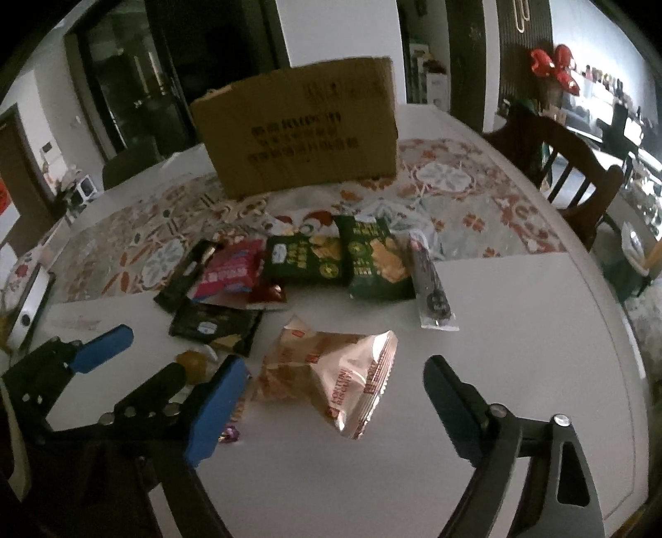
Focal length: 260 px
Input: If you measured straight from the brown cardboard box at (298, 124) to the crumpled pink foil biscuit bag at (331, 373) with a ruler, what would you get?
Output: A straight line from the brown cardboard box at (298, 124) to the crumpled pink foil biscuit bag at (331, 373) would be 249mm long.
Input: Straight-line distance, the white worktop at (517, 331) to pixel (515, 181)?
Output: The segment joining the white worktop at (517, 331) and pixel (515, 181) has a length of 241mm.
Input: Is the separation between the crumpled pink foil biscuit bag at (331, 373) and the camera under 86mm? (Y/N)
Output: N
